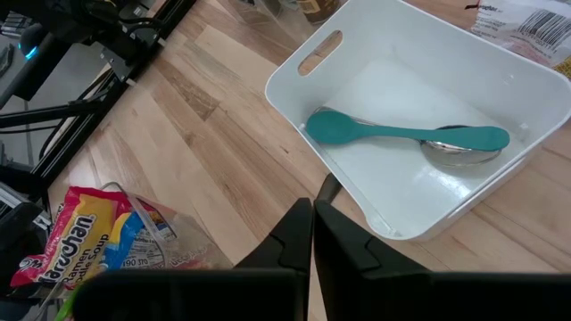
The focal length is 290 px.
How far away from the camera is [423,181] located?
25.4cm

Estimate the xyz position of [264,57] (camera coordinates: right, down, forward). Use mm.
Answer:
(-31, -156, 428)

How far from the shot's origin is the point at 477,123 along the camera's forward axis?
24.7 centimetres

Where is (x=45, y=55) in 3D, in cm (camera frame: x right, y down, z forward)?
(-74.2, -33.0, 88.4)

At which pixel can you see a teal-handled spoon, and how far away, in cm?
(402, 135), 25.9 cm

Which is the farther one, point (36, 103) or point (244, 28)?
point (36, 103)

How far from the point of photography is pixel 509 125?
22.8cm

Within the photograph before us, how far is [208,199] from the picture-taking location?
1.246 feet

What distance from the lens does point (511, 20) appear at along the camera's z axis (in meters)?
0.220

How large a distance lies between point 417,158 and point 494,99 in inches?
2.89

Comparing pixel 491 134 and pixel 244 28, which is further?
pixel 244 28

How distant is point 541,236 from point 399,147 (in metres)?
0.122

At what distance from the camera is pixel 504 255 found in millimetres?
210

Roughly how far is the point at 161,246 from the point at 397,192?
9.12 inches

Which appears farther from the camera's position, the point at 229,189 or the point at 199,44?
the point at 199,44

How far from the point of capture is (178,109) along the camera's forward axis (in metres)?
0.491

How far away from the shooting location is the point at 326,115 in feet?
1.024

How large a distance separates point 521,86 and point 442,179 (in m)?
0.089
